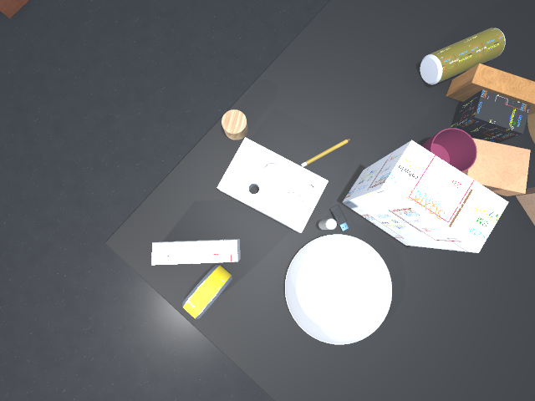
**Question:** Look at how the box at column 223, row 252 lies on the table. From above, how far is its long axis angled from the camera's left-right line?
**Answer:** 2°

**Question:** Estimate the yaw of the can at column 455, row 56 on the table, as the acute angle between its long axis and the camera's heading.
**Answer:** 62°

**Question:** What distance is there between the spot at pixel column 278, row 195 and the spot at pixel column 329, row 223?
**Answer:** 0.097m

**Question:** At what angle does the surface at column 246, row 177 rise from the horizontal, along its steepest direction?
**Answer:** 0°

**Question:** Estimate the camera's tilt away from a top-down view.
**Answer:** 6°

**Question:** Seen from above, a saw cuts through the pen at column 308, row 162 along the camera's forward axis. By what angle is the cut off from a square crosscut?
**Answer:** 29°

